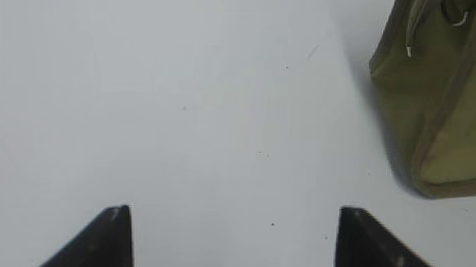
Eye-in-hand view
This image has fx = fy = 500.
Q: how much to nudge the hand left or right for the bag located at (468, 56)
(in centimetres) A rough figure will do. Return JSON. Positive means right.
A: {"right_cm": 16}
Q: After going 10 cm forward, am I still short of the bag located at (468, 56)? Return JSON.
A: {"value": true}
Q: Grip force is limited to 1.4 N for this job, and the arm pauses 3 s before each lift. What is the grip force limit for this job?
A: The grip force limit is 1.4 N.
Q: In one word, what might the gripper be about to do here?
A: Grasping
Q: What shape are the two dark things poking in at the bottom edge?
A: Blunt, blocky finger shapes
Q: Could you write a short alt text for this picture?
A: Olive fabric item on white surface
